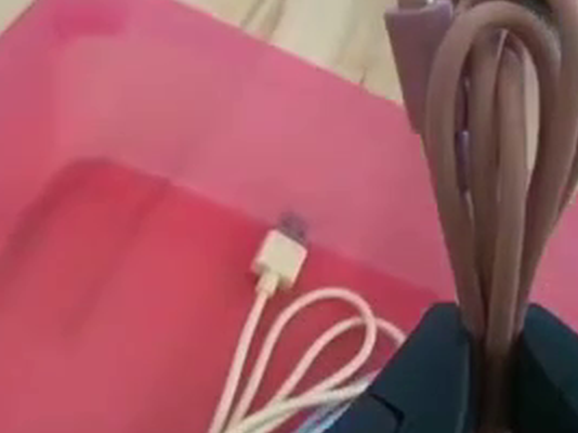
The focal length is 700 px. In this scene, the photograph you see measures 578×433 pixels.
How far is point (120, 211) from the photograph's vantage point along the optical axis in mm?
250

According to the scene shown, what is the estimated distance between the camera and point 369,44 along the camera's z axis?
13.82 inches

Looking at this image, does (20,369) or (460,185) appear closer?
(460,185)

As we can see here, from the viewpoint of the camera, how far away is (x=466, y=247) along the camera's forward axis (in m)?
0.090

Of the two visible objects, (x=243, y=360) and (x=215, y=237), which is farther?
(x=215, y=237)

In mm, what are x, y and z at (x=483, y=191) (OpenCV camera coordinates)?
(25, -3, 88)

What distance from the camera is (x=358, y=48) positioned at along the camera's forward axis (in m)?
0.346

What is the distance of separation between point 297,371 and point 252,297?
1.21 inches

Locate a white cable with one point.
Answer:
[295, 353]

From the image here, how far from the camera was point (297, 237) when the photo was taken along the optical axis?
0.260 meters

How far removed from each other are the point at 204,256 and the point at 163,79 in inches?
2.64

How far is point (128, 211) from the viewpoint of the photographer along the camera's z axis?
0.824 ft

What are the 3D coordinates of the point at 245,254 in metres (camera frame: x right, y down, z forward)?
(-0.014, 0.013, 0.255)

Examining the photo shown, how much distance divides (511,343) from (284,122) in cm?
19.0

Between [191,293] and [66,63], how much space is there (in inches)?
3.44

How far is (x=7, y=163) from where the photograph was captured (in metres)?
0.233

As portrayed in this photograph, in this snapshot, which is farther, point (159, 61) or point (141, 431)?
point (159, 61)

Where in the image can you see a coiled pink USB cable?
(498, 81)

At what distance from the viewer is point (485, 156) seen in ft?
0.286
